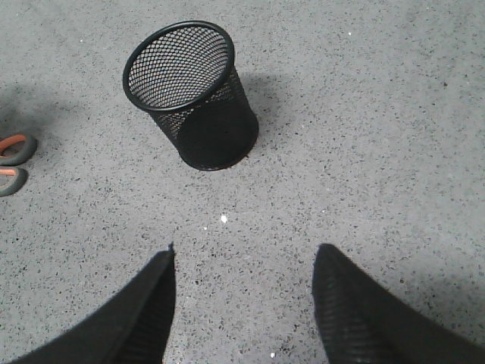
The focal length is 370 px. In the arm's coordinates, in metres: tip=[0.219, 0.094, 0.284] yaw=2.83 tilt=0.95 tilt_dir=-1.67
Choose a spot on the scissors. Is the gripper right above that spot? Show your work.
Scissors: at (23, 155)
Spot straight below the gripper: (318, 343)
Offset right in the picture: about -0.290 m
Offset up in the picture: about 0.201 m
Picture right, in the arm's axes = (cos(yaw), sin(yaw)) = (cos(2.83), sin(2.83)) = (-0.952, 0.307)
Picture up, in the arm's axes = (-sin(yaw), cos(yaw)) = (-0.307, -0.952)
Move = offset right * picture right + offset up * picture up = -0.290 * (-0.952, 0.307) + 0.201 * (-0.307, -0.952) = (0.214, -0.280) m
New position = tip + move = (0.219, 0.094) + (0.214, -0.280) = (0.433, -0.186) m
Distance to move = sqrt(0.214^2 + (-0.280)^2) = 0.352 m
Lined up (within 0.02 m)? 0.352 >= 0.02, so no
